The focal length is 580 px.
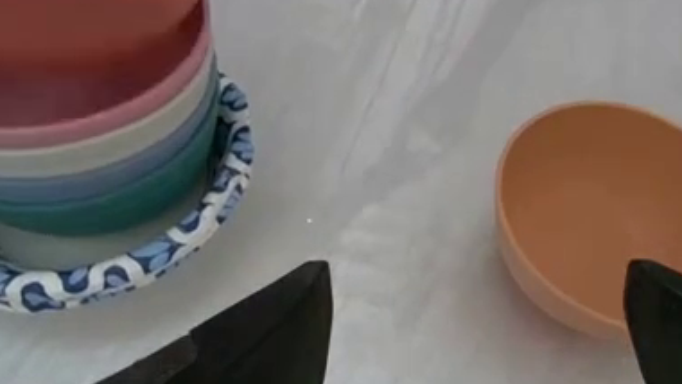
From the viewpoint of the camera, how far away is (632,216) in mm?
370

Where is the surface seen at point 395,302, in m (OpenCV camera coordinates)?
(0.035, 0.068, 0.359)

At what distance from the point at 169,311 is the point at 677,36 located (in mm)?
496

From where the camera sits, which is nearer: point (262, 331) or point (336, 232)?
point (262, 331)

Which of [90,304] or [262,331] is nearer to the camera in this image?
[262,331]

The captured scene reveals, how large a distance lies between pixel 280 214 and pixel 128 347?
0.118 m

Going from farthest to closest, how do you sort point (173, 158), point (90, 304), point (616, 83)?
point (616, 83) → point (90, 304) → point (173, 158)

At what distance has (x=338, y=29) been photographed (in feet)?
1.641

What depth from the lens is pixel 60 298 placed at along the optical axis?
1.045 feet

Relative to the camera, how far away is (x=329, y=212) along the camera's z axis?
39.6 cm

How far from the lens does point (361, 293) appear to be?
0.362 metres

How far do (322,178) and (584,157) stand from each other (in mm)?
179

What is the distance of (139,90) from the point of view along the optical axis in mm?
280

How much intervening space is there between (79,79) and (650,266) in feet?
0.817

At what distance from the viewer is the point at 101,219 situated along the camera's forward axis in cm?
32.1

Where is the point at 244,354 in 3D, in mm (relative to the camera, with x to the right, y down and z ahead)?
(-11, 19, 72)

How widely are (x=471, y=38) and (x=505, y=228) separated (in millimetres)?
254

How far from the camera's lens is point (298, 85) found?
461mm

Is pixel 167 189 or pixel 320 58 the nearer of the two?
pixel 167 189

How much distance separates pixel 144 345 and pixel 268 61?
236mm

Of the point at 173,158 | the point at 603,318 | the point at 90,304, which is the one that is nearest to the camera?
the point at 603,318

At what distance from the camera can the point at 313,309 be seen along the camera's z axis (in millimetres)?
93

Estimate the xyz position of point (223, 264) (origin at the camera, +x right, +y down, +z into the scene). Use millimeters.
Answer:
(-71, 45, 372)
